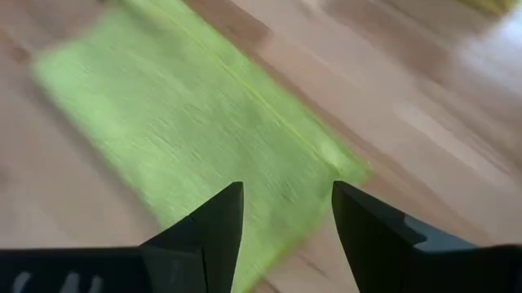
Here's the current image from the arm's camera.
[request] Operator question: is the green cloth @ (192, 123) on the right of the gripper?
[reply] no
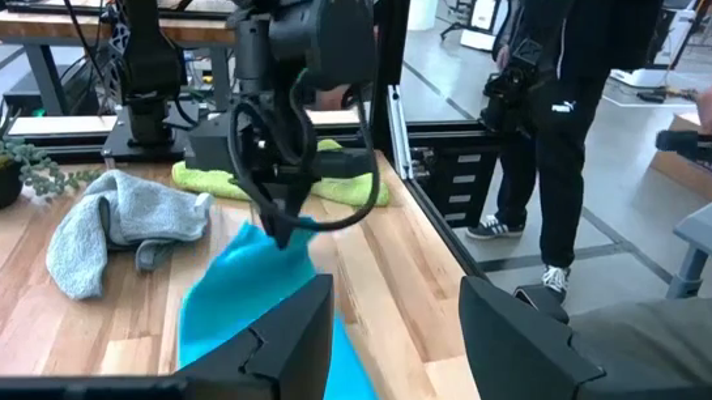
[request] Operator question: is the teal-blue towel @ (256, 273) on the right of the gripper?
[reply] no
